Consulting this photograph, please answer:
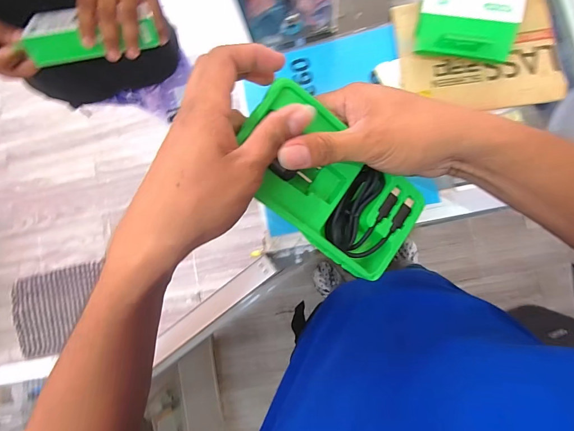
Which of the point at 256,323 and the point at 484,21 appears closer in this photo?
the point at 484,21

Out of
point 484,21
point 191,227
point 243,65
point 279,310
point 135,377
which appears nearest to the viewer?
point 191,227

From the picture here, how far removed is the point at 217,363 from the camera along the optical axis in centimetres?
139.3

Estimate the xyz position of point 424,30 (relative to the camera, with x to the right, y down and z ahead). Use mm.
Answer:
(140, -188, 326)

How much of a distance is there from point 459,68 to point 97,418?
45.4cm

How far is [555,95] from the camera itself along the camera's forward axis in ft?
1.071

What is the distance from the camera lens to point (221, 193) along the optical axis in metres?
0.195

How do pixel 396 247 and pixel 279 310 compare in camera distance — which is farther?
pixel 279 310

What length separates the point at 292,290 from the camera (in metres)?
1.317

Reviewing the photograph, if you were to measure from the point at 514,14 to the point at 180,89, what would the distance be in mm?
713

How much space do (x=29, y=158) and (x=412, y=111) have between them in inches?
75.63

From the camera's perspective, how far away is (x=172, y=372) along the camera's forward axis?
3.577ft

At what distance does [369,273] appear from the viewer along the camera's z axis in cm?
25.9

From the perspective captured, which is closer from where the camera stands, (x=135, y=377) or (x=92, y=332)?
(x=92, y=332)

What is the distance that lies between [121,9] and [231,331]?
1254 mm

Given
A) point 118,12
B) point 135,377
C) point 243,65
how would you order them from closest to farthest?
1. point 243,65
2. point 135,377
3. point 118,12

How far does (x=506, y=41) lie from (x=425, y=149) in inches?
7.48

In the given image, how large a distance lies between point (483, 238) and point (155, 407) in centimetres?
132.1

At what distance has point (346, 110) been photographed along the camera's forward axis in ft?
0.792

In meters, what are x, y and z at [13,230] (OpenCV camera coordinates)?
(-1.348, 0.073, 1.584)

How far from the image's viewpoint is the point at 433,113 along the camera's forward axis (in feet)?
0.711

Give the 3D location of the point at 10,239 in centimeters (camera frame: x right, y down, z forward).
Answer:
(-136.4, 11.8, 158.6)

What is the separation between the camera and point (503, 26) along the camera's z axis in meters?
0.304
